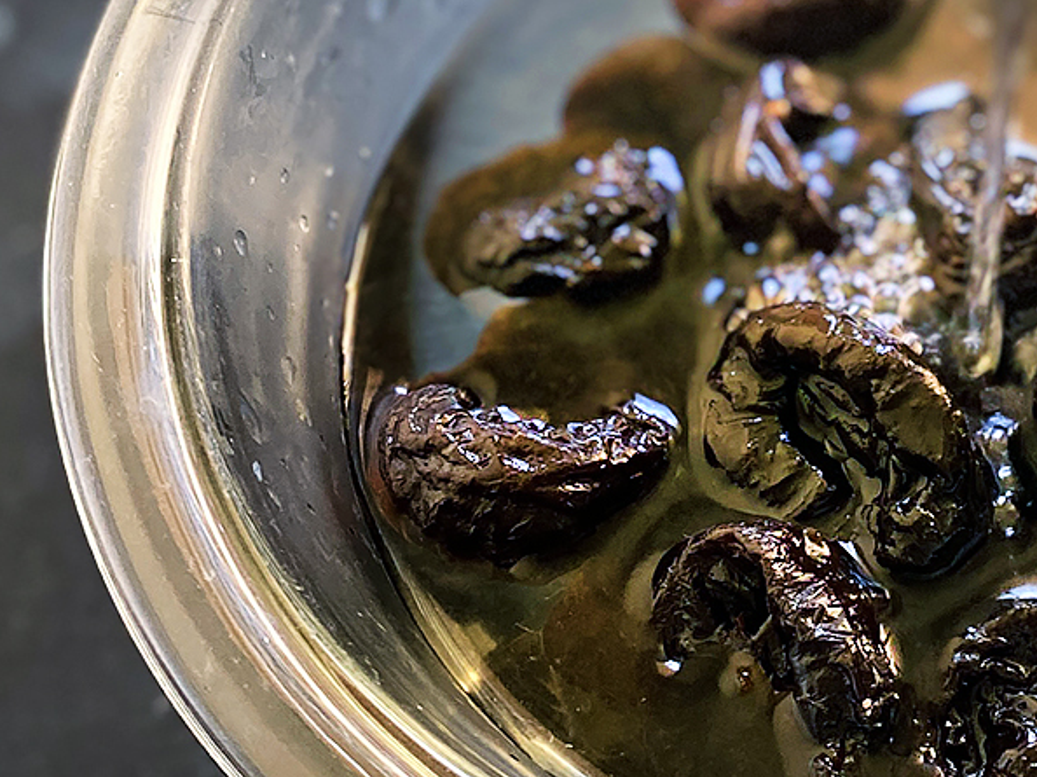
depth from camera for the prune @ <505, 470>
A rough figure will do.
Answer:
The camera is 35 centimetres from the prune @ <505, 470>.
